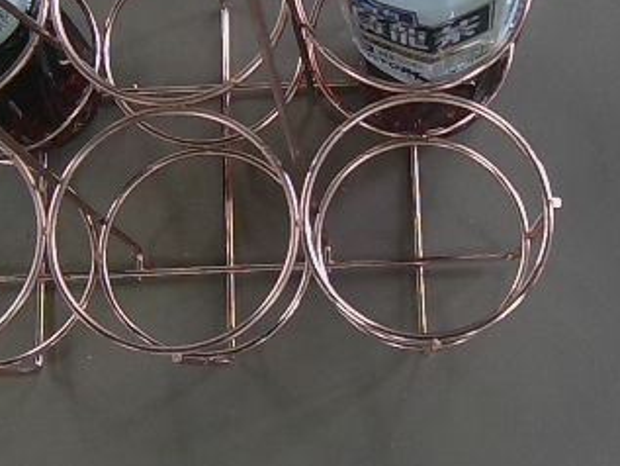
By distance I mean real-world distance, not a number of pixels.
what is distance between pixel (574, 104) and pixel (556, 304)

~3.8in

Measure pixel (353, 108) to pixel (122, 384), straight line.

~6.6in

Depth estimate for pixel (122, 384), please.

~16.7in

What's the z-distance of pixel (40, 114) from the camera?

~15.7in

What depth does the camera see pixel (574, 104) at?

~16.9in

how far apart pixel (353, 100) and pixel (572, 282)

~5.3in

